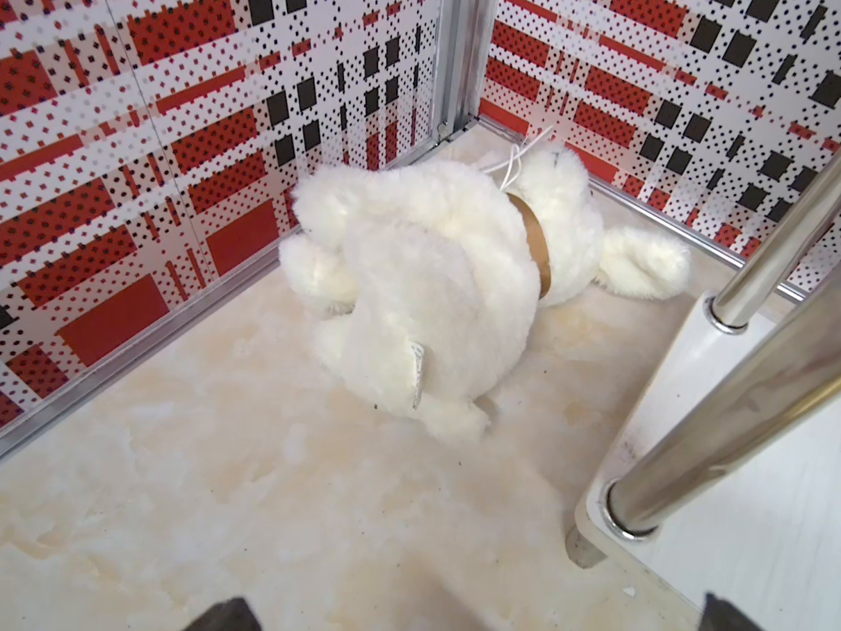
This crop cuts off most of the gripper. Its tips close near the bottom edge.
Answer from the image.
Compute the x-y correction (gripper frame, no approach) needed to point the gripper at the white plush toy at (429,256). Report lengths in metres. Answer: Shift 0.018 m left and 0.025 m up.
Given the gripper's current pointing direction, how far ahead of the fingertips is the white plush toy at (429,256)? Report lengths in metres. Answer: I'd say 0.171 m.
